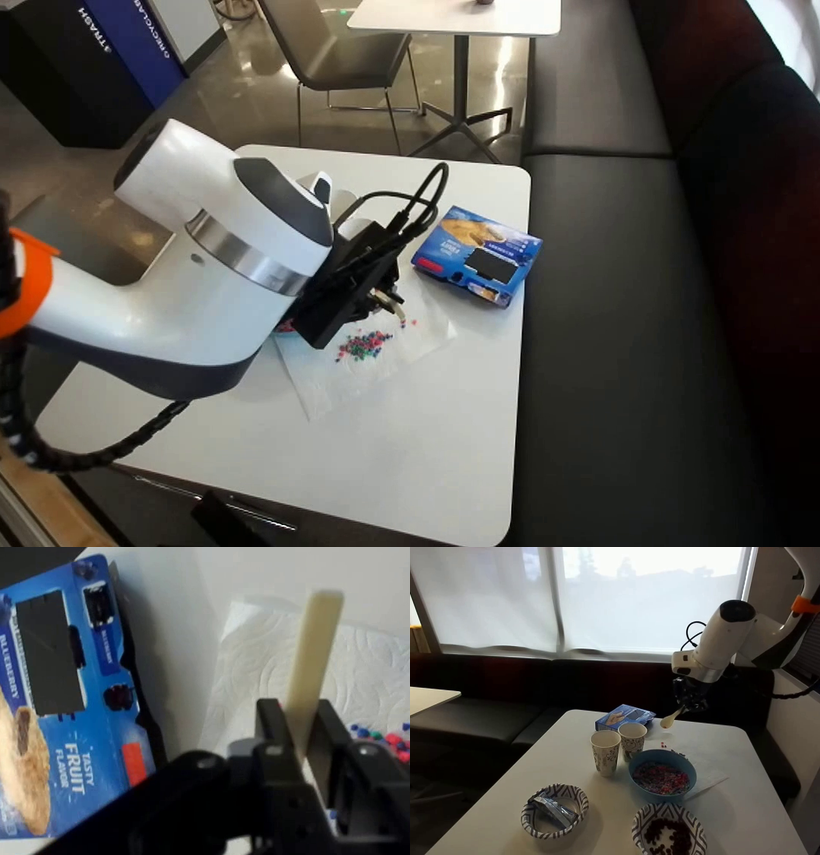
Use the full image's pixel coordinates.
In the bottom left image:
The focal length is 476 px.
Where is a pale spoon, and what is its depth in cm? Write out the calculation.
Position in the image: (313, 648)
Opposite edges: (291, 669), (324, 678)
Apparent size = sqrt((324 - 291)^2 + (678 - 669)^2) = 34 px
Actual size: about 1.1 cm
Distance = focal length * actual size / apparent size = 476 * 1.1 / 34 = 15.4 cm
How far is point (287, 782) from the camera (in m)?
0.106
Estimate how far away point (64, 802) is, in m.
0.354
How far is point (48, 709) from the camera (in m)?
0.348
